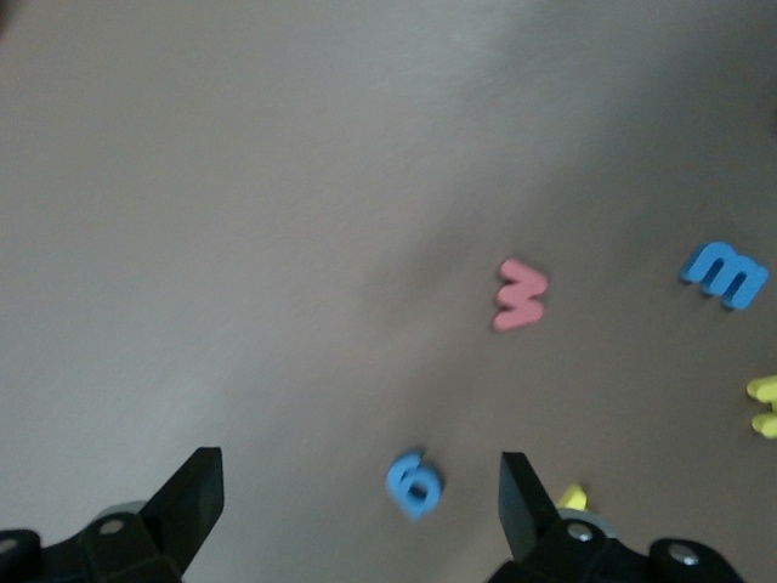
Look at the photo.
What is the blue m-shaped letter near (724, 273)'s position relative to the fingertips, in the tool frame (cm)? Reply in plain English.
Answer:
18.1 cm to the right, 6.7 cm up and 8.3 cm forward, relative to the hand.
